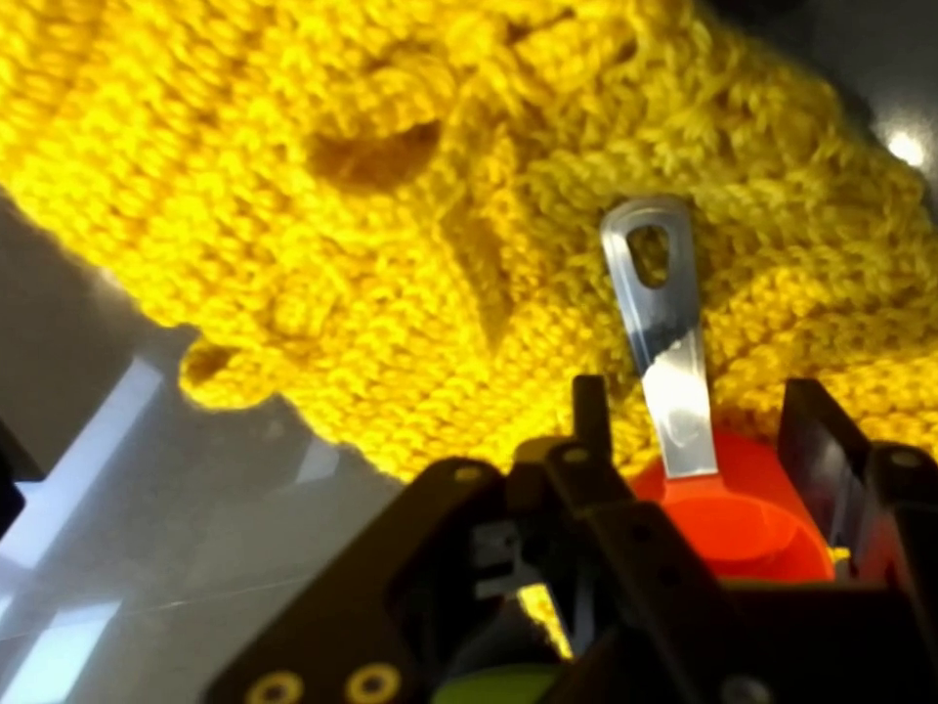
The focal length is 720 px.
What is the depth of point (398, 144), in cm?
13.4
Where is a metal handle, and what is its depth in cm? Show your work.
Pixel: (659, 309)
Edge pixels: (629, 342), (700, 333)
Apparent span = √((700 - 629)² + (342 - 333)²) = 72 px
Actual span ≈ 1.7 cm
Distance from the camera = focal length × actual span / apparent span = 720 × 1.7 / 72 = 17.0 cm
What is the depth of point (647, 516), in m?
0.10
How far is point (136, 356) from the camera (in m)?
0.22
